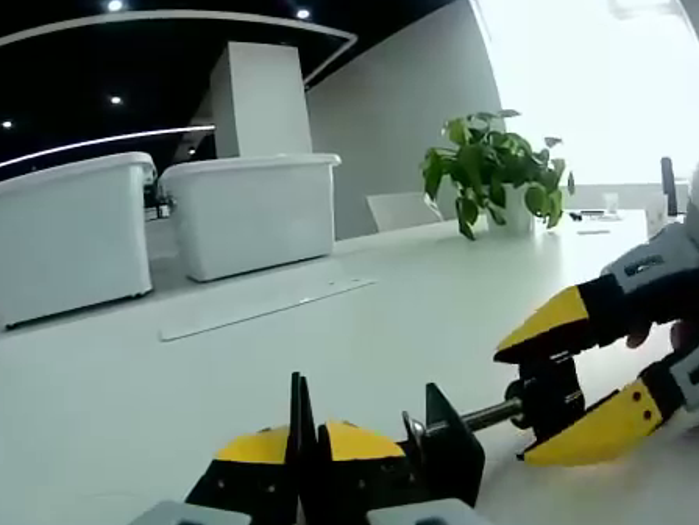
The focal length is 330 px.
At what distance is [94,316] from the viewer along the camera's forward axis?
43.2 cm

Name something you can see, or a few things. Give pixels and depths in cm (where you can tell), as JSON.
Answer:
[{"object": "black knob", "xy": [553, 399], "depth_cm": 10.0}, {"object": "small black clamp fixture", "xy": [450, 452], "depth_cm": 9.0}, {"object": "potted plant", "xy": [495, 167], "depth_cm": 69.2}, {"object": "metal screw", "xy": [487, 417], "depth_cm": 10.3}, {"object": "white desk", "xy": [35, 417]}, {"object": "flat strip", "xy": [269, 305], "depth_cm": 40.9}]

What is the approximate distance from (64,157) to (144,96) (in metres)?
1.75

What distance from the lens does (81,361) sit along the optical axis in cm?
24.5

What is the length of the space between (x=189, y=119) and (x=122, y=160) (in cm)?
483.3

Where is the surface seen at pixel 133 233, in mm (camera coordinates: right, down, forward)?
(-399, -56, 512)

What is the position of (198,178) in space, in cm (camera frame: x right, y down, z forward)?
(-28.6, -16.3, 56.9)

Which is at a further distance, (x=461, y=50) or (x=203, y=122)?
(x=203, y=122)

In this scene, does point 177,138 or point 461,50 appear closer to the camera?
point 461,50

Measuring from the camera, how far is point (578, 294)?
119mm

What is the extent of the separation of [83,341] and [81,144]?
16.749ft

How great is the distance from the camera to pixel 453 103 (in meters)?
2.51

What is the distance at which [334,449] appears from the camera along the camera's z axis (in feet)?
0.27

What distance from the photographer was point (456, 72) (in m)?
2.38

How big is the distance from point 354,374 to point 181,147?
19.180 feet

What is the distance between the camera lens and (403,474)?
7.0 cm

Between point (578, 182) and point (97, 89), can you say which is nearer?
point (578, 182)

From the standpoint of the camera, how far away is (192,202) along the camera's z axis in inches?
22.60
